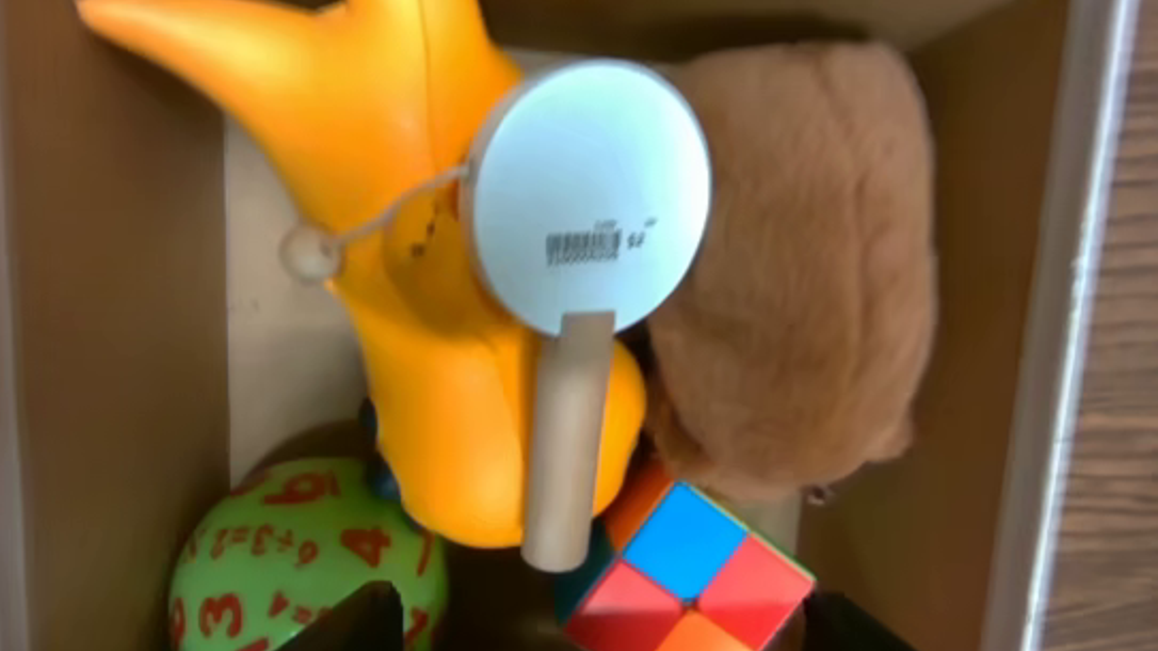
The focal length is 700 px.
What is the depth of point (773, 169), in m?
0.134
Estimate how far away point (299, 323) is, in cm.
20.1
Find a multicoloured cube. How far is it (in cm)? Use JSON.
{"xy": [683, 592], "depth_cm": 17.6}
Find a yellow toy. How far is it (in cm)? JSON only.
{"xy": [361, 86], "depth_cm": 12.8}
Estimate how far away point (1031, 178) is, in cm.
13.3
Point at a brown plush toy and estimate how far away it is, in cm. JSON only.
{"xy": [798, 316], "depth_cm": 13.2}
